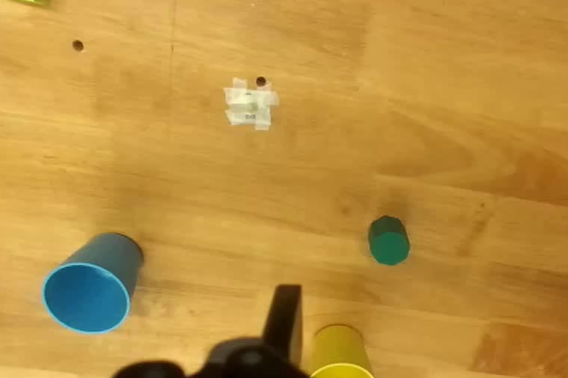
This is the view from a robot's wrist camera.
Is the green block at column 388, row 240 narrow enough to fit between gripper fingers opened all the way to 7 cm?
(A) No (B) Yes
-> B
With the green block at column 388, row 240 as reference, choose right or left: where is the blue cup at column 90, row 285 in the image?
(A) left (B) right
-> A
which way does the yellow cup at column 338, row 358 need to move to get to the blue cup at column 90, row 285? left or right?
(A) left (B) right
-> A
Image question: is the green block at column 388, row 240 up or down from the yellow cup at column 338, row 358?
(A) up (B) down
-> A
